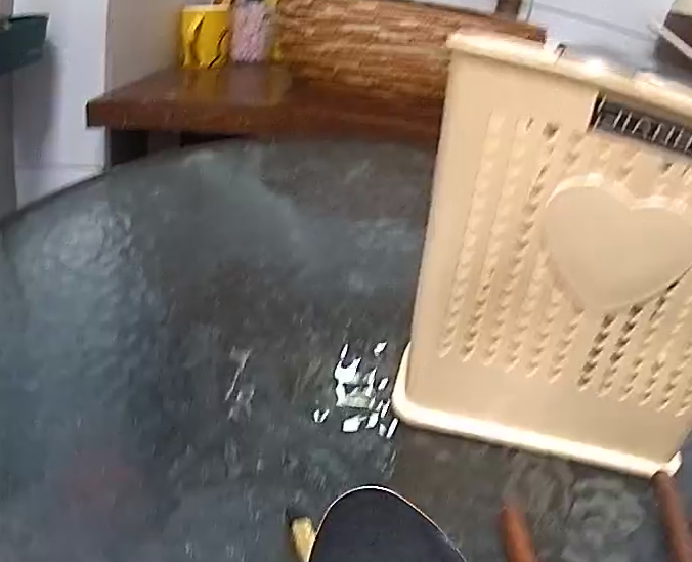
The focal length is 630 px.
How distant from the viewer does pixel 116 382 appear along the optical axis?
0.884ft

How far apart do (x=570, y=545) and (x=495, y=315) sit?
0.301ft

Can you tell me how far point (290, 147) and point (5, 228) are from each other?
0.287m

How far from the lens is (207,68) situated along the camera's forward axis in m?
0.999

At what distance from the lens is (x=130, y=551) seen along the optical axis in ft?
0.624

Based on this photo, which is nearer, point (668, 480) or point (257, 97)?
point (668, 480)

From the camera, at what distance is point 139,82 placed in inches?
34.96

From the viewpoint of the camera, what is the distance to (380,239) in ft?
1.422

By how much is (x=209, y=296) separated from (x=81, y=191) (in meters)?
0.209

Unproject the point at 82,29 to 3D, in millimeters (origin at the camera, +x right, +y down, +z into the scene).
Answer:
(-371, -375, 789)

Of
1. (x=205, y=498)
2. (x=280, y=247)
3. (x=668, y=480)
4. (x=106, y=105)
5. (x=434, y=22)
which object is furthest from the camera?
(x=106, y=105)

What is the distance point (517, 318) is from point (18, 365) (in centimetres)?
22.9

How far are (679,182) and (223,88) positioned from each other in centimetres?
76.3

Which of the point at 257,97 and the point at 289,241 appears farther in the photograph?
the point at 257,97

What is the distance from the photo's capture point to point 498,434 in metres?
0.253

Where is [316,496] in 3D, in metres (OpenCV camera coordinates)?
(-0.011, 0.079, 0.221)

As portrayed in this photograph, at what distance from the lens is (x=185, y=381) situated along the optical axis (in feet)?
0.902

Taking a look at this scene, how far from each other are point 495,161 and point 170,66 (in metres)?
0.944

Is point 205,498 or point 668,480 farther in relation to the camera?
point 668,480

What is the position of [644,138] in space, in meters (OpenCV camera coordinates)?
(0.094, -0.051, 0.186)

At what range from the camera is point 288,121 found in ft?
2.495

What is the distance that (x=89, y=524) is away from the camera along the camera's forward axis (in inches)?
7.79

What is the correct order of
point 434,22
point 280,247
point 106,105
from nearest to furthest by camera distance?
point 280,247 < point 434,22 < point 106,105
